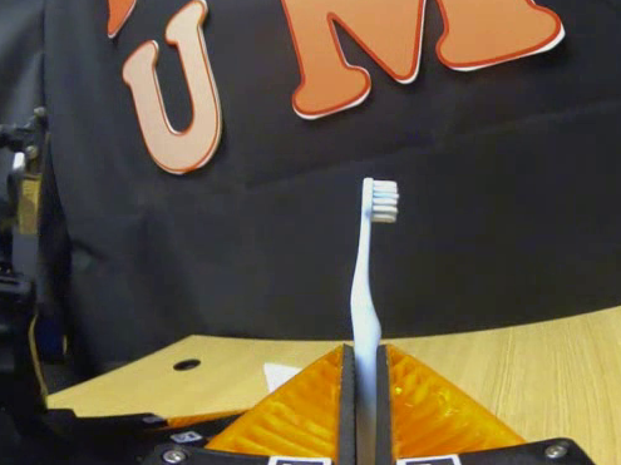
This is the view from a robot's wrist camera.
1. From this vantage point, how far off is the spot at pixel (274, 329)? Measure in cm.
around 69.8 centimeters
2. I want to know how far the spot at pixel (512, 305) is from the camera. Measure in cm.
around 48.0 centimeters
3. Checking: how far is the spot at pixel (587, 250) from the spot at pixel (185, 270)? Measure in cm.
around 68.5 centimeters
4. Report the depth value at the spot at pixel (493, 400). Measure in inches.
around 14.2 inches
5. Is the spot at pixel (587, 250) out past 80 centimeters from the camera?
no
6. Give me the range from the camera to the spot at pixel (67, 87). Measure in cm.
around 77.2 centimeters
